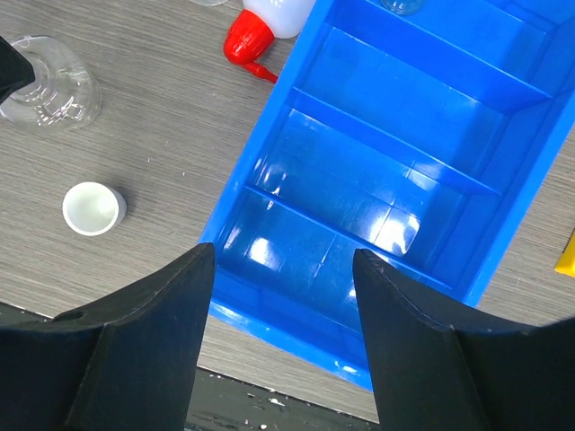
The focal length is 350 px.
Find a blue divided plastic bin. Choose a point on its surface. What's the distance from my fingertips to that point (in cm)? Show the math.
Where the fingertips would meet: pixel (282, 257), depth ≈ 14.9 cm
Blue divided plastic bin: pixel (411, 147), depth ≈ 26.8 cm
Ahead = object depth - fingertip depth = 26.8 - 14.9 = 11.9 cm
Right of the fingertips ≈ 9.7 cm
Down from the fingertips ≈ -7.0 cm
Distance = sqrt(ahead^2 + right^2 + down^2) = sqrt(11.9^2 + 9.7^2 + (-7.0)^2) = 16.9 cm
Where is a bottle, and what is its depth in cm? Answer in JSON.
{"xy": [264, 20], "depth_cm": 27.7}
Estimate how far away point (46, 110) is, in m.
0.275
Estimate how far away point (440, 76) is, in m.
0.312
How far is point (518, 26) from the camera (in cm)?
31.6
